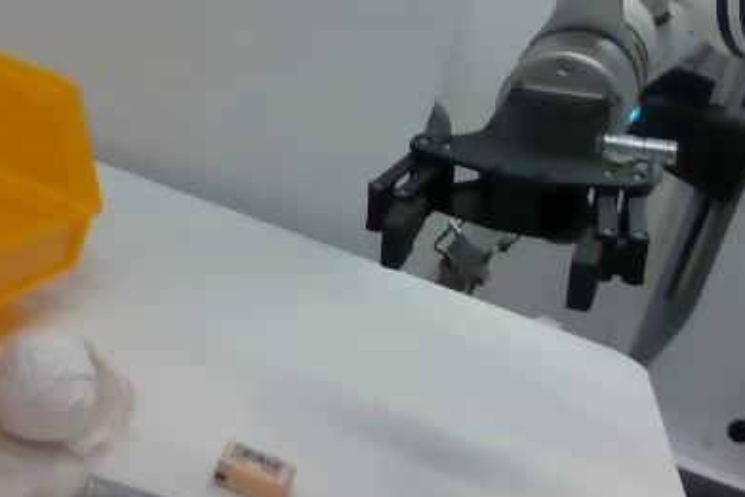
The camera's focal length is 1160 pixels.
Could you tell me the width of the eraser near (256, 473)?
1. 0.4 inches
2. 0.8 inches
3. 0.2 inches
2.

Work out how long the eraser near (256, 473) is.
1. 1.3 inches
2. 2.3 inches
1.

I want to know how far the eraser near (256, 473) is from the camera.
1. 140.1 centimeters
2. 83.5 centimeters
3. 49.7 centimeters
3.

